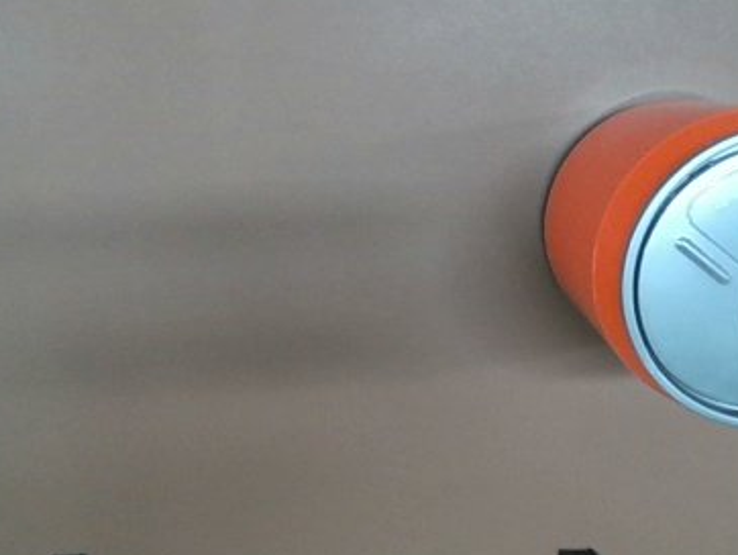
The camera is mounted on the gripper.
| pixel <219, 319> z-depth | 645 millimetres |
| pixel <390, 474> z distance from camera | 668 millimetres |
| pixel <166, 311> observed depth | 647 millimetres |
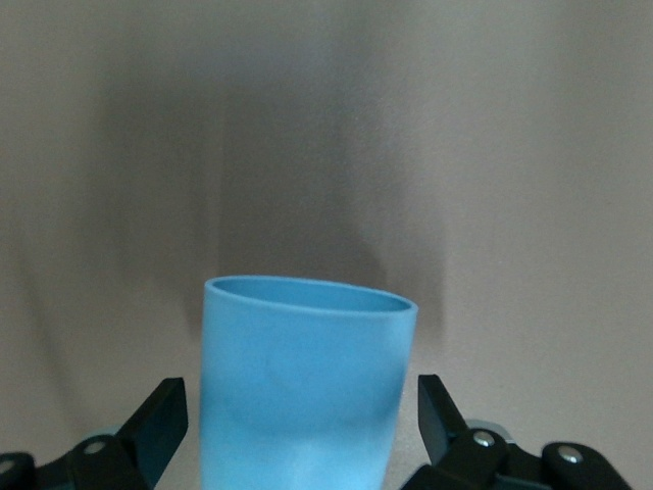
| pixel <186, 361> z-depth | 184 millimetres |
| pixel <40, 274> z distance from camera | 188 millimetres |
| pixel <369, 101> observed depth | 190 millimetres |
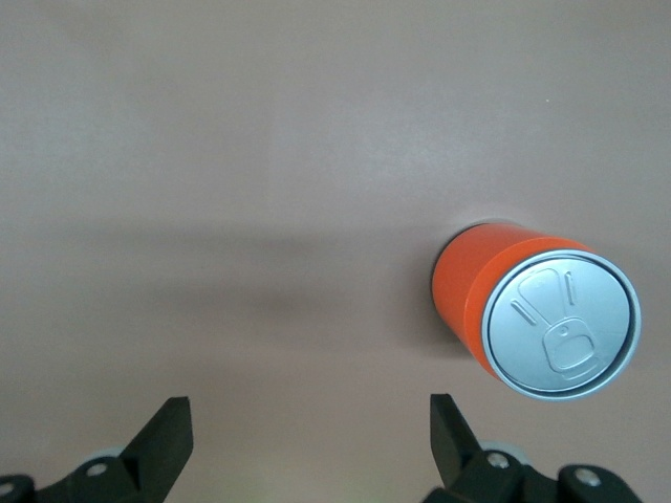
| pixel <432, 111> z-depth | 578 millimetres |
| pixel <364, 101> z distance from camera | 578 millimetres |
| pixel <646, 260> observed depth | 605 millimetres |
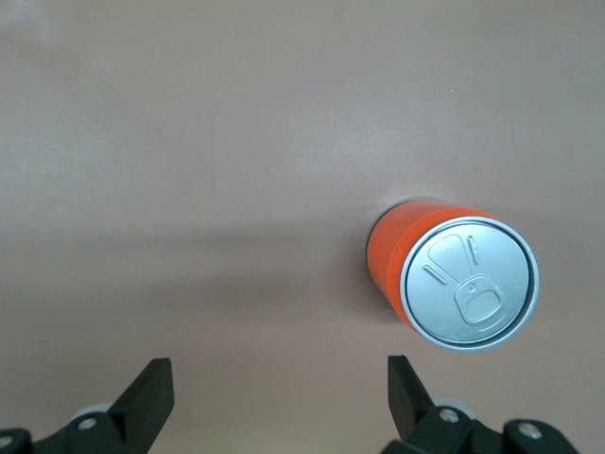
| pixel <107, 409> z-depth | 131 millimetres |
| pixel <313, 106> z distance from camera | 604 millimetres |
| pixel <41, 189> observed depth | 634 millimetres |
